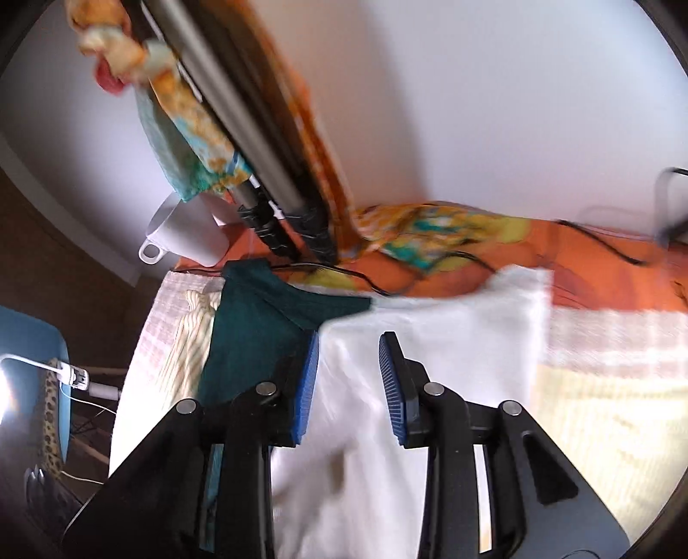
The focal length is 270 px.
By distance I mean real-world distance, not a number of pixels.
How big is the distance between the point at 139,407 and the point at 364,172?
40.1 centimetres

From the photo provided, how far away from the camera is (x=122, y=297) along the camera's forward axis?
44.90 inches

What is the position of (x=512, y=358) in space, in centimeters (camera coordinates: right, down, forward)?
(9.5, 4.9, 12.1)

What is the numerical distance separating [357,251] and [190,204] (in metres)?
0.199

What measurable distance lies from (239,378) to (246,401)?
0.144m

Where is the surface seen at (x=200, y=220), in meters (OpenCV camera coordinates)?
(-0.170, -0.061, 0.275)

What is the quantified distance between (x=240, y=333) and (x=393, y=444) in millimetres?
153

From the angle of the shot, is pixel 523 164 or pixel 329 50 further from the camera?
pixel 523 164

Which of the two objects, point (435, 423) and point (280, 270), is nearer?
point (435, 423)

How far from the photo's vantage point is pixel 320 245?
194 mm

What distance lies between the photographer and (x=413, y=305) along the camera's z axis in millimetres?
162

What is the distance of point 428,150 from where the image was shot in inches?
7.13

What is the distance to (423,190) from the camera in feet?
0.715

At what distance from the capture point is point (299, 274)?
0.736 ft

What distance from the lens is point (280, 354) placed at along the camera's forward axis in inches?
7.50

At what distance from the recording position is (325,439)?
14.6 cm

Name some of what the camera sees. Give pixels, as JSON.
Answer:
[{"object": "thin black cable", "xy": [363, 277]}]

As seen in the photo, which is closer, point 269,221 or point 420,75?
point 420,75
